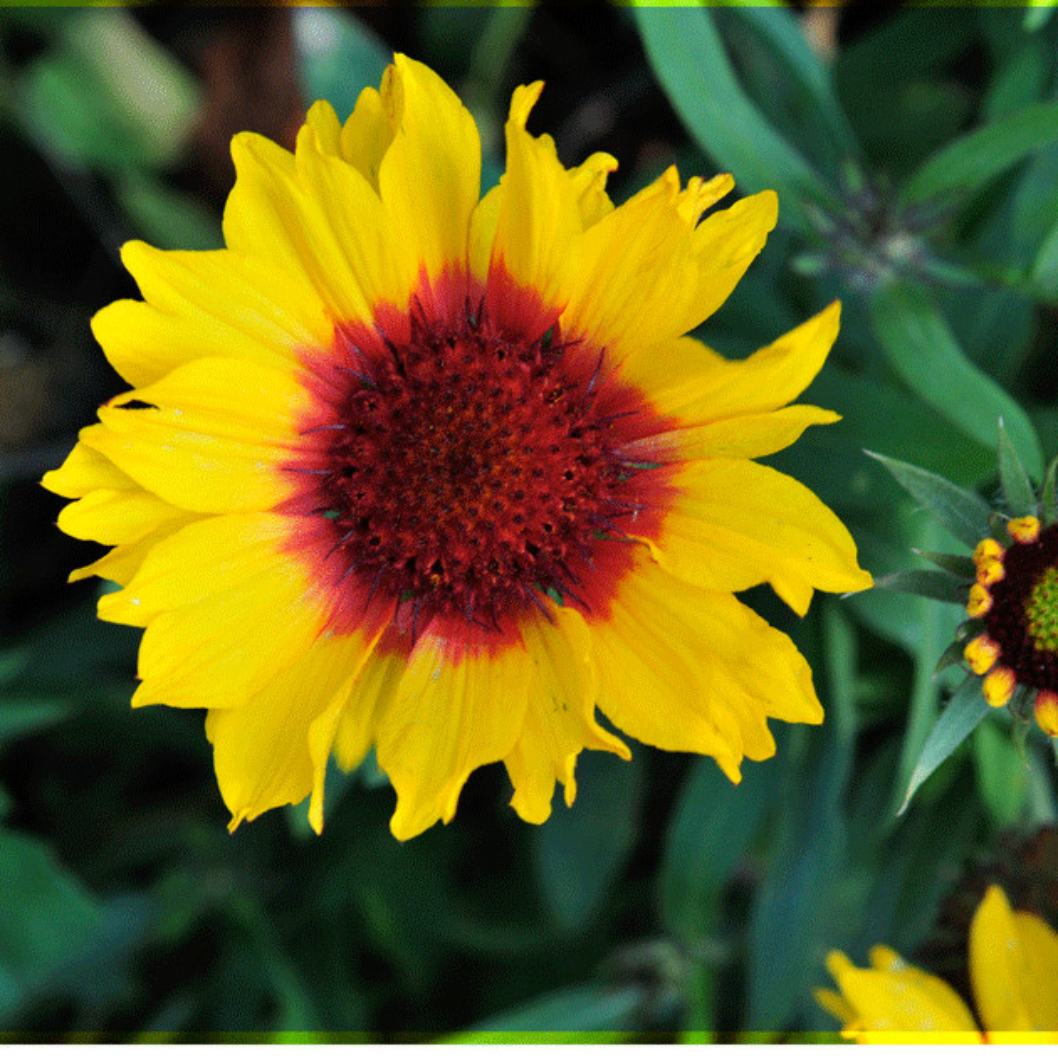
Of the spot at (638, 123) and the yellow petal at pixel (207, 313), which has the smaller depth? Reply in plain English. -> Measured from the camera, the closer of the spot at (638, 123) and the yellow petal at pixel (207, 313) is the yellow petal at pixel (207, 313).
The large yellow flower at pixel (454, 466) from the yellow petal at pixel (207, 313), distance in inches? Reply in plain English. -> The direct distance between the large yellow flower at pixel (454, 466) and the yellow petal at pixel (207, 313) works out to 1.0 in.
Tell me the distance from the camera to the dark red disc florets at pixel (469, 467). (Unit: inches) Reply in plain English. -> Relative to the camera, the dark red disc florets at pixel (469, 467) sit at a depth of 6.5 in.
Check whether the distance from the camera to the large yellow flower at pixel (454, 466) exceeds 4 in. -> Yes.
